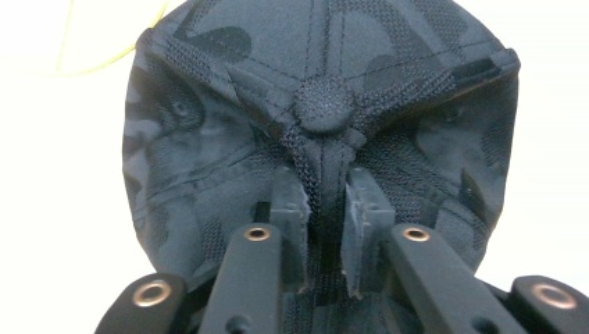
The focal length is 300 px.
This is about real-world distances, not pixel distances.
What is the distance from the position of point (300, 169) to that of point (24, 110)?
24.6 cm

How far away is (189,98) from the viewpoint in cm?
11.9

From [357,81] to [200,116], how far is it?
2.51 inches

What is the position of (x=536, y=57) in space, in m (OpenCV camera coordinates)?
(0.172, -0.077, 0.212)

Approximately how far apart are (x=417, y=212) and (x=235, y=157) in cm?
7.2

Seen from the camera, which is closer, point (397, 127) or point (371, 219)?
point (371, 219)

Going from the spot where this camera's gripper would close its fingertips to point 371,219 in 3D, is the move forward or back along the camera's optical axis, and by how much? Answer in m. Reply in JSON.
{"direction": "back", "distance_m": 0.039}

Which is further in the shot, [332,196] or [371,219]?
[332,196]

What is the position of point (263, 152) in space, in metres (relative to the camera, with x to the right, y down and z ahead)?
(-0.012, -0.006, 0.118)

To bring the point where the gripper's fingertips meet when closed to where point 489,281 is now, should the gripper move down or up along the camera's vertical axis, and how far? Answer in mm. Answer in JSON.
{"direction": "down", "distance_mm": 64}

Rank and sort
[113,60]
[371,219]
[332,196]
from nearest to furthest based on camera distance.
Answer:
[371,219] → [332,196] → [113,60]

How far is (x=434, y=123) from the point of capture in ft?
0.381

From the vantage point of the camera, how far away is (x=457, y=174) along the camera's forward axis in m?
0.119

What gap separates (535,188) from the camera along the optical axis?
19.4 cm

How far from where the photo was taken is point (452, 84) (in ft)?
0.322

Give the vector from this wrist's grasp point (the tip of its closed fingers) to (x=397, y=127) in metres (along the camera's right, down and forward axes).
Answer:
(0.030, -0.021, 0.001)

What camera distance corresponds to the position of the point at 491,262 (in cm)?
18.6

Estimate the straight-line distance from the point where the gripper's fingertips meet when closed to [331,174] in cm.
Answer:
1.8

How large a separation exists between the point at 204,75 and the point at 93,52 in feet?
0.613

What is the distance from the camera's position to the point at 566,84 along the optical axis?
0.207 meters

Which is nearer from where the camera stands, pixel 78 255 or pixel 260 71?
pixel 260 71

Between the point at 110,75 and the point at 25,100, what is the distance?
67mm

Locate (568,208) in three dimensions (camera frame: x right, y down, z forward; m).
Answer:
(0.174, 0.026, 0.190)

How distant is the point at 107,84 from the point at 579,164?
0.333 metres

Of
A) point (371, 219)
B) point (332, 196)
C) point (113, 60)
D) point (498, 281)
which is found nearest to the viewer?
point (371, 219)

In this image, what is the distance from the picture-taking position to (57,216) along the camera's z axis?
0.206m

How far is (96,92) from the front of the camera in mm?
225
